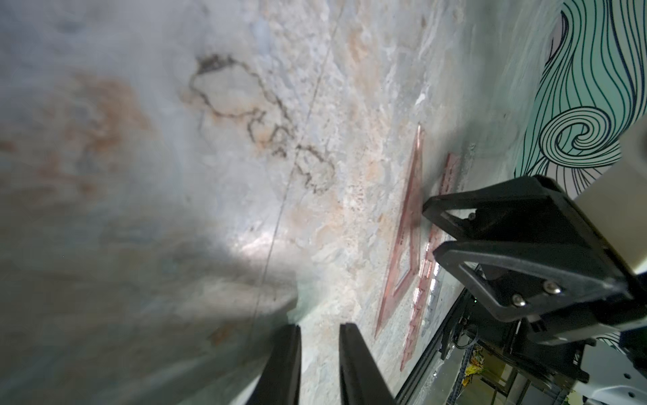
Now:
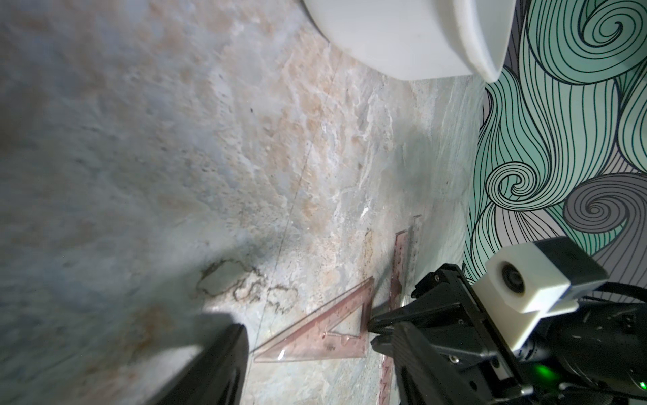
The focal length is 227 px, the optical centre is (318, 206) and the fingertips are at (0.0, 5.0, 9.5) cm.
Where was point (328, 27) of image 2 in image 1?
out of view
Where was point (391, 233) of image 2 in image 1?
[443, 148]
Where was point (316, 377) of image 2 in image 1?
[348, 293]
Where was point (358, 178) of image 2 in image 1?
[420, 41]
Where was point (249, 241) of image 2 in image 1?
[273, 49]
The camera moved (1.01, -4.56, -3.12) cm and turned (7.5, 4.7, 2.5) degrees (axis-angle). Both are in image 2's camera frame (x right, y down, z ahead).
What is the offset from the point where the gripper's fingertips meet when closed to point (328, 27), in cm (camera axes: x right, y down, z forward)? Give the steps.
Match in image 1: out of view, so can't triangulate
Depth ~ 10.1 cm
Right of the camera ~ 0.4 cm
Down from the camera ~ -7.5 cm
Offset = (right, down, depth) - fingertips = (0.4, -7.5, 10.1) - (0.0, 5.0, 9.5) = (0.4, -12.5, 0.6) cm
Is that point where the fingertips would close? no
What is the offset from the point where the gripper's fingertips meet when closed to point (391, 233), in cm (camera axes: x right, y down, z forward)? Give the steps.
Match in image 1: (443, 148)
Lens distortion: small, but non-square pixels can throw off triangulation
Depth ~ 21.6 cm
Right of the camera ~ 6.9 cm
Down from the camera ~ 2.4 cm
Offset = (right, down, depth) - fingertips = (6.9, 2.4, 21.6) - (0.0, 5.0, 9.5) = (6.9, -2.6, 12.1) cm
Is that point where the fingertips would close? no
